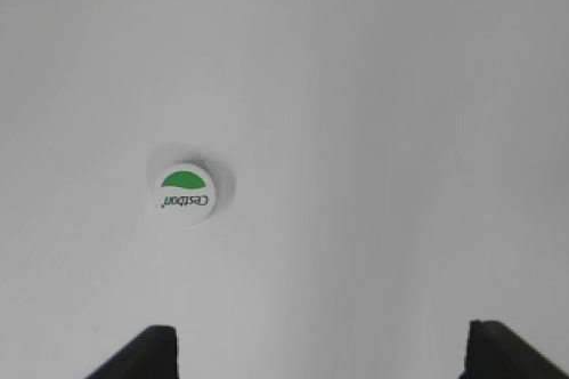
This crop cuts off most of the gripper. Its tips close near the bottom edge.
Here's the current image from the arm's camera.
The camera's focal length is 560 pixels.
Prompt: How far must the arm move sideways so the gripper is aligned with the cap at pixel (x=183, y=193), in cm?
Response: 6.8 cm to the left

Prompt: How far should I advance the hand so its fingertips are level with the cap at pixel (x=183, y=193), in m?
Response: 0.168 m

